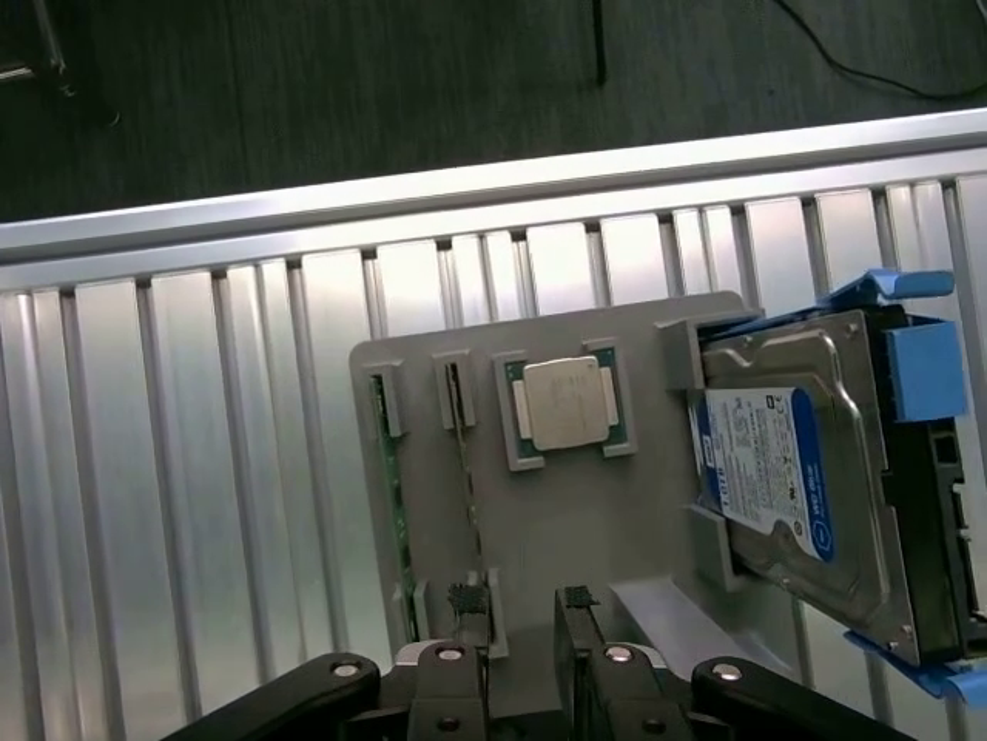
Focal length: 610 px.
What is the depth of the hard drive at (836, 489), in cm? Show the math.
Physical size ≈ 10.2 cm
Endpoints: (819, 310), (850, 628)
Apparent size = √((850 - 819)² + (628 - 310)²) = 320 px
Distance from the camera = focal length · physical size / apparent size = 610 · 10.2 / 320 = 19.4 cm
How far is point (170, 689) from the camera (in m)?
0.305
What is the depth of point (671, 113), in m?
1.195
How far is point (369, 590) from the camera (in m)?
0.310
